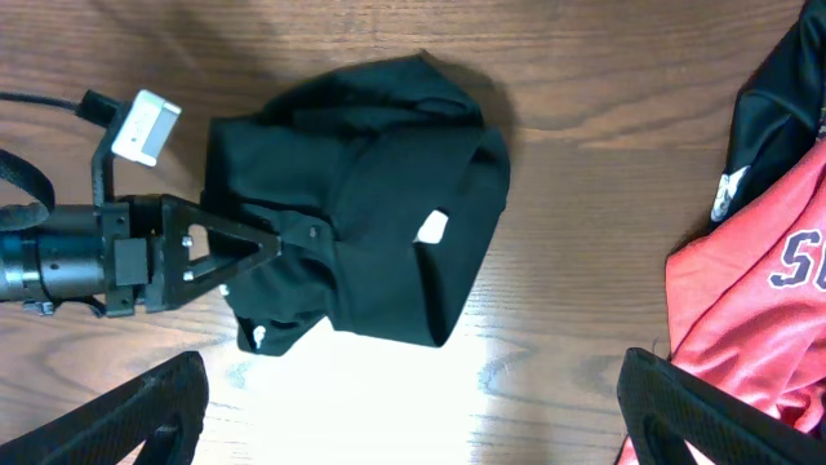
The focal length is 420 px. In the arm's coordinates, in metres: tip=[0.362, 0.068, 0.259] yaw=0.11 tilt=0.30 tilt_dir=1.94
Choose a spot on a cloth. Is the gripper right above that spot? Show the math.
Cloth: pixel (368, 153)
Spot straight below the gripper: (433, 233)
Offset right in the image ≈ -0.051 m
Offset up in the image ≈ 0.061 m
Image right, in the arm's axes = (cos(yaw), sin(yaw)) = (cos(0.11), sin(0.11)) = (0.994, 0.110)
Image up, in the arm's axes = (-sin(yaw), cos(yaw)) = (-0.110, 0.994)
Move = offset right × image right + offset up × image up = -0.051 × (0.994, 0.110) + 0.061 × (-0.110, 0.994) = (-0.057, 0.055) m
New position = tip + move = (0.362, 0.068) + (-0.057, 0.055) = (0.305, 0.123) m
Distance to move = √((-0.057)² + 0.055²) = 0.079 m
Lined up (within 0.02 m)? 0.079 ≥ 0.02, so no
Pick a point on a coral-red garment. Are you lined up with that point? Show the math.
Coral-red garment: pixel (746, 273)
Spot straight below the gripper: (433, 233)
Offset right in the image ≈ 0.249 m
Offset up in the image ≈ -0.030 m
Image right, in the arm's axes = (cos(yaw), sin(yaw)) = (cos(0.11), sin(0.11)) = (0.994, 0.110)
Image up, in the arm's axes = (-sin(yaw), cos(yaw)) = (-0.110, 0.994)
Move = offset right × image right + offset up × image up = 0.249 × (0.994, 0.110) + (-0.030) × (-0.110, 0.994) = (0.251, -0.002) m
New position = tip + move = (0.362, 0.068) + (0.251, -0.002) = (0.613, 0.066) m
Distance to move = √(0.251² + (-0.002)²) = 0.251 m
Lined up (within 0.02 m)? 0.251 ≥ 0.02, so no
